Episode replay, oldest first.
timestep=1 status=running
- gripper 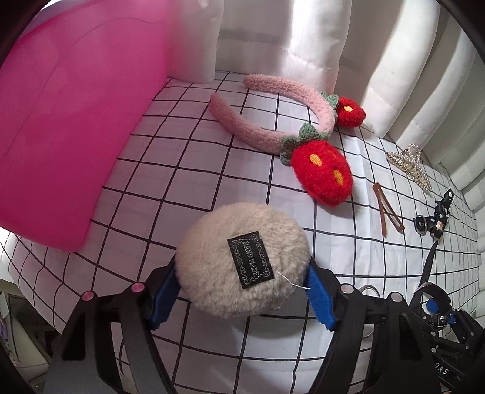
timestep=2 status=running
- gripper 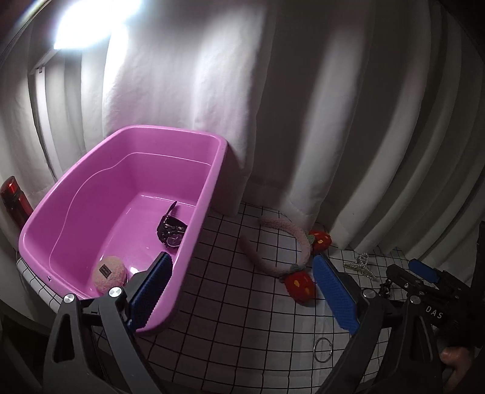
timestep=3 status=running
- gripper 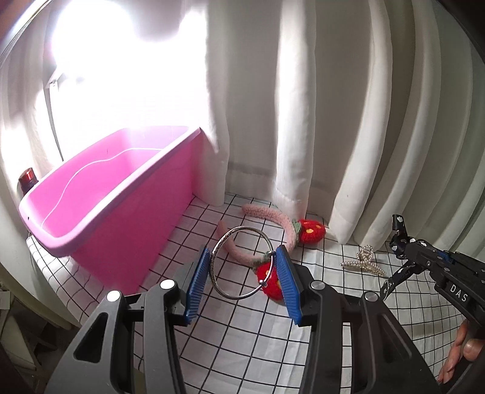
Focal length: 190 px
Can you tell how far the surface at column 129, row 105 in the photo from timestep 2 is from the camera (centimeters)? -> around 30.5 cm
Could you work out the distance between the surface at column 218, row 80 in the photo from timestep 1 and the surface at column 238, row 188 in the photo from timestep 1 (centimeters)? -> around 21.4 cm
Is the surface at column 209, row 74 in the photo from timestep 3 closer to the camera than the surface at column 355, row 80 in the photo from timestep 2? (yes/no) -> no
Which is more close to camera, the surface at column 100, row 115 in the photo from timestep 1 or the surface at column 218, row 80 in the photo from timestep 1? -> the surface at column 100, row 115 in the photo from timestep 1
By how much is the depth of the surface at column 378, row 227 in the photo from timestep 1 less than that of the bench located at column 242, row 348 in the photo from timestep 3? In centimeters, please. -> 4.1 cm
